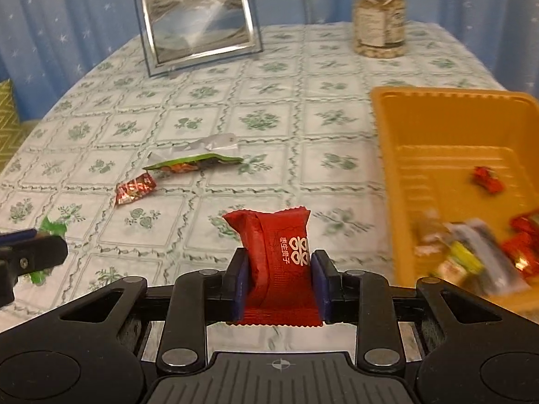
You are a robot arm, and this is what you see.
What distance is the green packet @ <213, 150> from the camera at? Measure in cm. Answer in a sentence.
Measured from the camera, the green packet @ <213, 150> is 39.9 centimetres away.

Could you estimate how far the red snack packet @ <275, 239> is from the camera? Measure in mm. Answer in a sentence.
The red snack packet @ <275, 239> appears at a camera distance of 141 millimetres.

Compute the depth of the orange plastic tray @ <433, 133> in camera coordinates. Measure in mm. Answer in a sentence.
The z-distance from the camera to the orange plastic tray @ <433, 133> is 374 millimetres.

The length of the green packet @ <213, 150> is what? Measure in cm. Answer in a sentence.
The longest side of the green packet @ <213, 150> is approximately 11.0 centimetres.

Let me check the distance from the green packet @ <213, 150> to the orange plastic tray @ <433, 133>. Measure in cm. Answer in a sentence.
The orange plastic tray @ <433, 133> lies at a distance from the green packet @ <213, 150> of about 25.9 centimetres.

